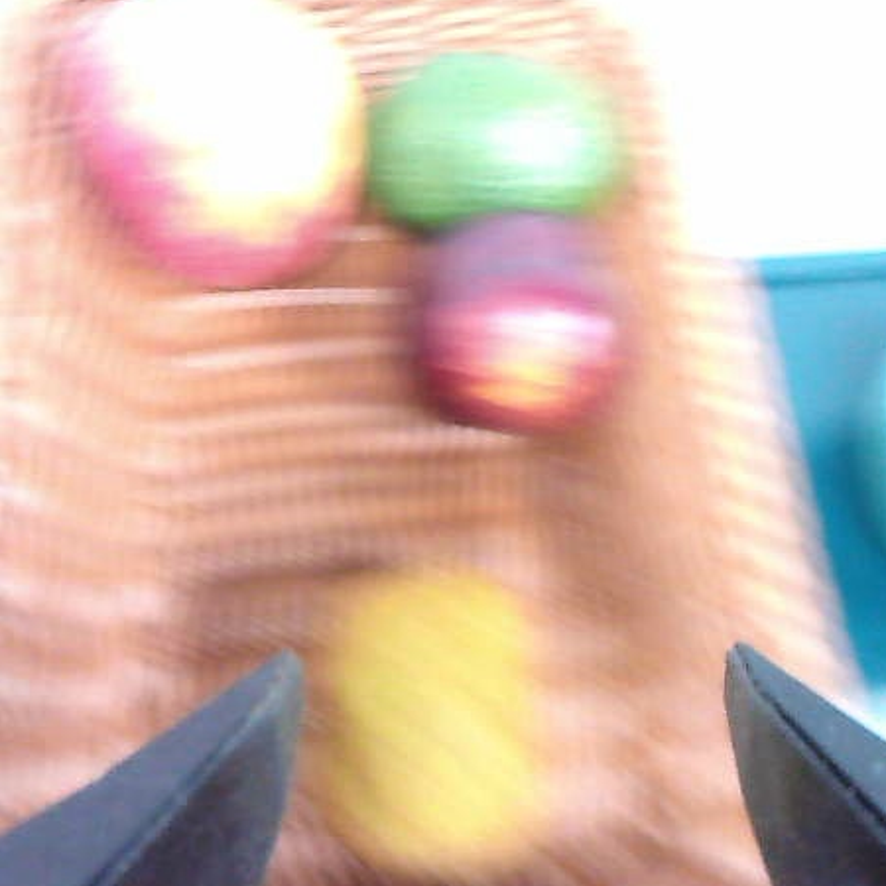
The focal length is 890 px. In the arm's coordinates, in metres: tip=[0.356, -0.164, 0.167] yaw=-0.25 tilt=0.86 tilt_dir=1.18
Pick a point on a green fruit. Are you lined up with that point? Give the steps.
Green fruit: at (493, 138)
Spot straight below the gripper: (458, 777)
Gap right in the picture ≈ 0.002 m
Gap up in the picture ≈ 0.173 m
Picture right, in the arm's axes = (cos(yaw), sin(yaw)) = (cos(-0.25), sin(-0.25)) = (0.969, -0.247)
Picture up, in the arm's axes = (-sin(yaw), cos(yaw)) = (0.247, 0.969)
Move = gap right × picture right + gap up × picture up = 0.002 × (0.969, -0.247) + 0.173 × (0.247, 0.969) = (0.045, 0.167) m
Target = tip + move = (0.356, -0.164) + (0.045, 0.167) = (0.401, 0.003) m
Distance to move = √(0.045² + 0.167²) = 0.173 m
Lined up (within 0.02 m)? 0.173 ≥ 0.02, so no
